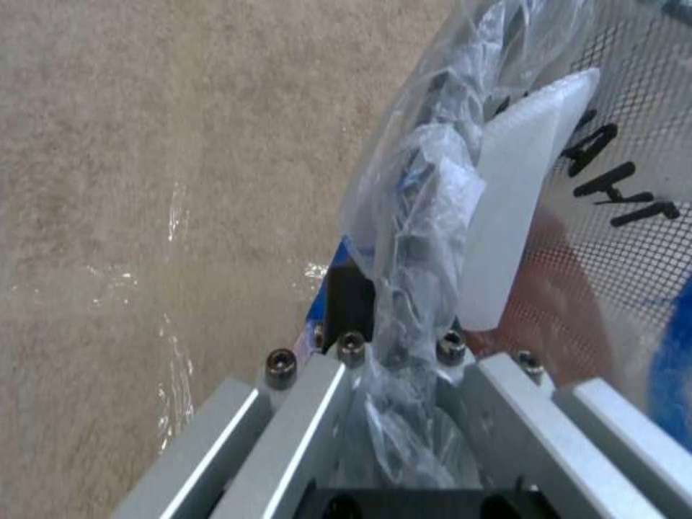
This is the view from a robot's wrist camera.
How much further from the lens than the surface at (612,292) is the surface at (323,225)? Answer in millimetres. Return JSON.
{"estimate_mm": 289}

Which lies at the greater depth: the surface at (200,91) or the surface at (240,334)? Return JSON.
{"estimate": "surface at (200,91)"}

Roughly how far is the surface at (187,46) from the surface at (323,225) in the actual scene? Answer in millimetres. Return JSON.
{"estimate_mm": 276}

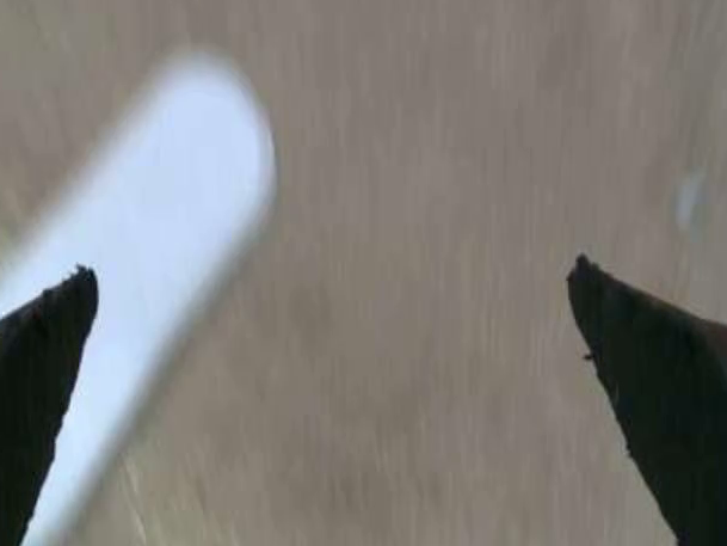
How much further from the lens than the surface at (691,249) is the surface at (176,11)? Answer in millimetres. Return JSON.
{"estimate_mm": 61}

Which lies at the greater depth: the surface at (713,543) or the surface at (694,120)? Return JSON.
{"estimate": "surface at (694,120)"}

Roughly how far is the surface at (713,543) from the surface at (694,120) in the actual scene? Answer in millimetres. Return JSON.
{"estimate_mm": 222}

